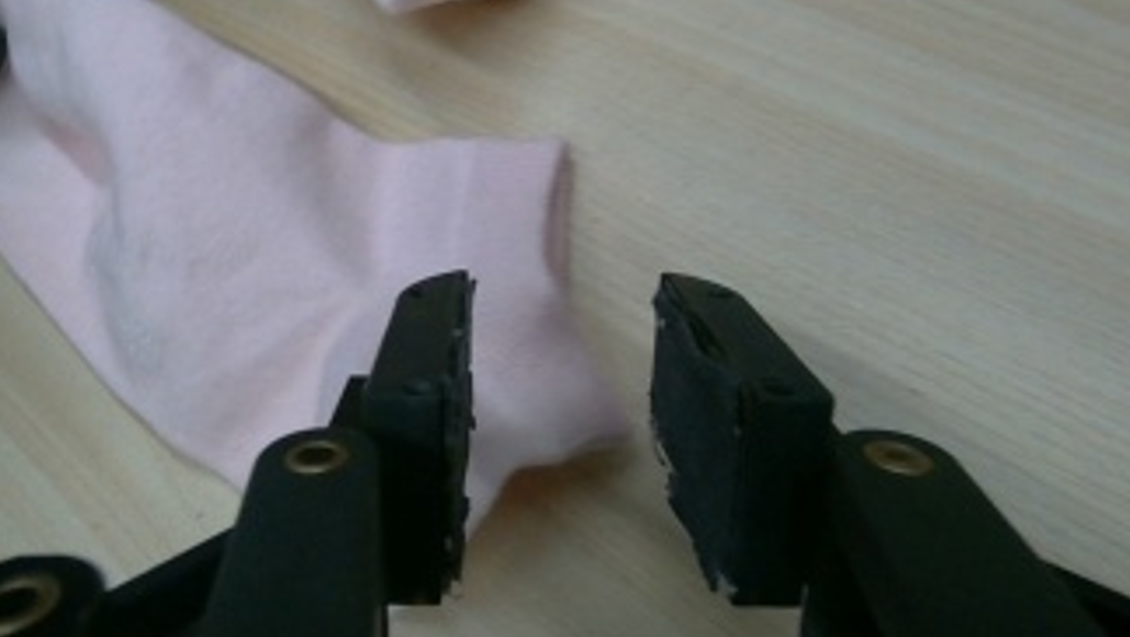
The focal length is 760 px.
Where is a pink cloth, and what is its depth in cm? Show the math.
Pixel: (215, 229)
Opposite edges: (203, 462), (328, 109)
Apparent size = √((328 - 203)² + (462 - 109)²) = 374 px
Actual size ≈ 7.7 cm
Depth = focal length · actual size / apparent size = 760 · 7.7 / 374 = 15.6 cm
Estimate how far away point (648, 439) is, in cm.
13.0
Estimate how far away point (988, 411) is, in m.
0.119
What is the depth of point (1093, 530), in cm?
11.0
